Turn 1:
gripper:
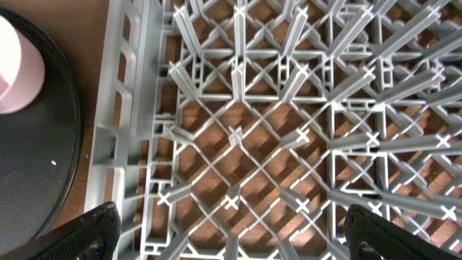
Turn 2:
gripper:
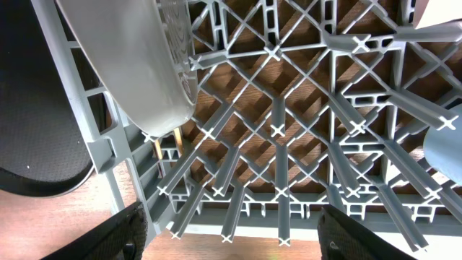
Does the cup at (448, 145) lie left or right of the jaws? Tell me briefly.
Should be right.
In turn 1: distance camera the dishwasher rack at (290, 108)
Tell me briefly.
Estimated at 279 millimetres.
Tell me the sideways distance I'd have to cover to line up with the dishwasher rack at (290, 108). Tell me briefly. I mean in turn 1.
Approximately 71 millimetres to the right.
